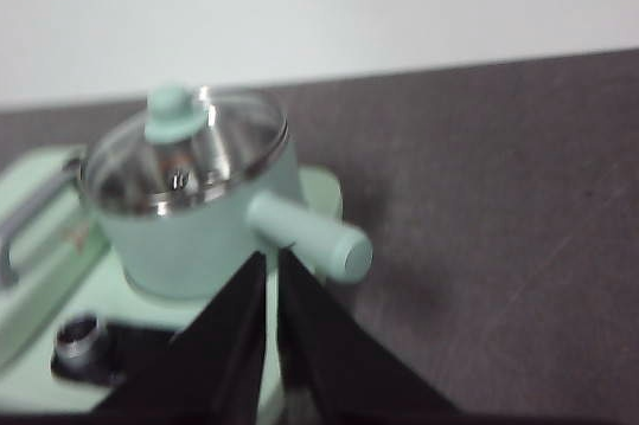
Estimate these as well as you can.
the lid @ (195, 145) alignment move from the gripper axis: left by 52 millimeters, then down by 64 millimeters
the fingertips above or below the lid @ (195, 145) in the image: below
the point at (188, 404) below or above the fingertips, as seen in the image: below
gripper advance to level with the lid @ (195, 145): 238 millimeters
